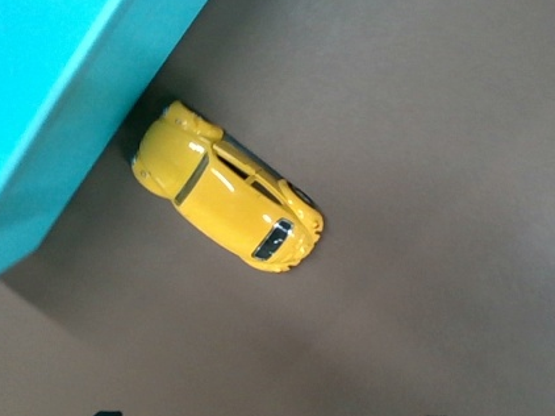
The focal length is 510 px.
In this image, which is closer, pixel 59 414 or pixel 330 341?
pixel 330 341

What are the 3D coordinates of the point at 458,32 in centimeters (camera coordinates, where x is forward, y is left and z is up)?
(25.3, -8.9, 8.6)

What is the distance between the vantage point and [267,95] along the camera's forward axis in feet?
0.899

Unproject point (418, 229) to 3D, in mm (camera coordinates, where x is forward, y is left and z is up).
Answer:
(276, -78, -12)

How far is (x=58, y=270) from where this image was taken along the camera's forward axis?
313 mm

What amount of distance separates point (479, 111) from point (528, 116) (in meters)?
0.025

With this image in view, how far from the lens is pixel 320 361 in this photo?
0.302 metres

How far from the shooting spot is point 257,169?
0.888 ft

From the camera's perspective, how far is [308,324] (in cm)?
29.8

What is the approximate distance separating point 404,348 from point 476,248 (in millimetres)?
72

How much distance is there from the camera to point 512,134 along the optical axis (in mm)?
259

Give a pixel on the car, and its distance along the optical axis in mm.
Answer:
[226,203], 260 mm

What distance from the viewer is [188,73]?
0.911 ft

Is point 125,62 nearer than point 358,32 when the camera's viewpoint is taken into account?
Yes

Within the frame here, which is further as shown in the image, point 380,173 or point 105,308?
point 105,308

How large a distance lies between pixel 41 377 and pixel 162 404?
0.082 meters

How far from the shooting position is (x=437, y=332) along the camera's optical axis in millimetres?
287

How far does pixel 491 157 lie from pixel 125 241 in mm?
210
